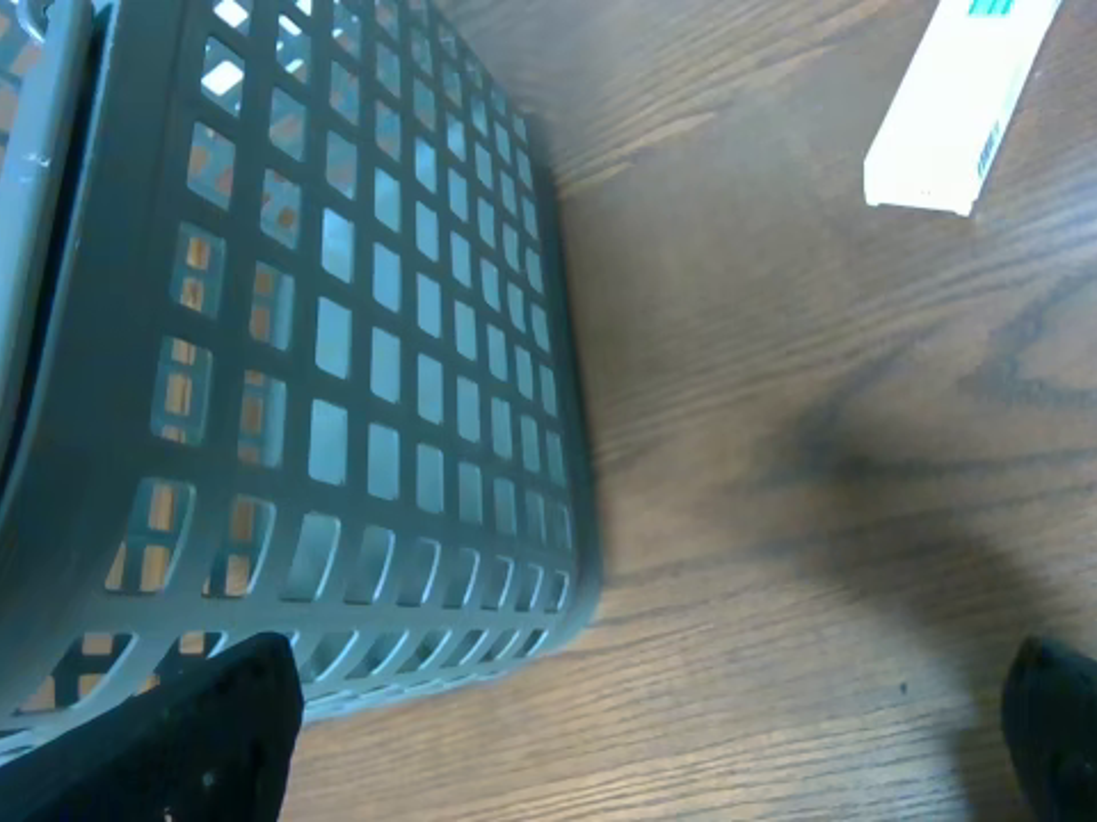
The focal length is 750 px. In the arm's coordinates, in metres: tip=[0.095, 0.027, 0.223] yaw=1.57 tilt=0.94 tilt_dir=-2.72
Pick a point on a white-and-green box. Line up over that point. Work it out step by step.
White-and-green box: at (961, 103)
Spot straight below the gripper: (935, 690)
Error right in the picture ≈ 0.046 m
Error up in the picture ≈ 0.250 m
Picture right, in the arm's axes = (cos(yaw), sin(yaw)) = (cos(1.57), sin(1.57)) = (0.001, 1.000)
Picture up, in the arm's axes = (-sin(yaw), cos(yaw)) = (-1.000, 0.001)
Move = error right × picture right + error up × picture up = 0.046 × (0.001, 1.000) + 0.250 × (-1.000, 0.001) = (-0.250, 0.046) m
Target = tip + move = (0.095, 0.027) + (-0.250, 0.046) = (-0.155, 0.073) m
Length of the move = √((-0.250)² + 0.046²) = 0.254 m
Lined up to begin with (within 0.02 m)? 0.254 ≥ 0.02, so no
